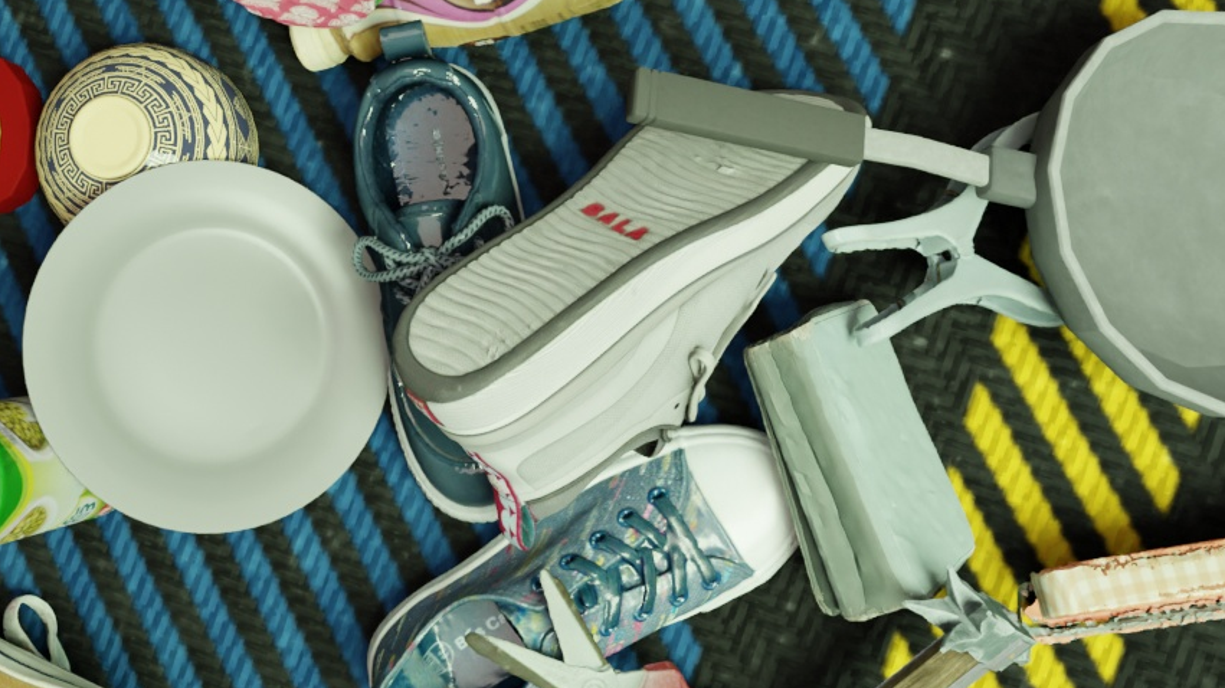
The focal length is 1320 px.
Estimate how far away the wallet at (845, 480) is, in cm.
58.9
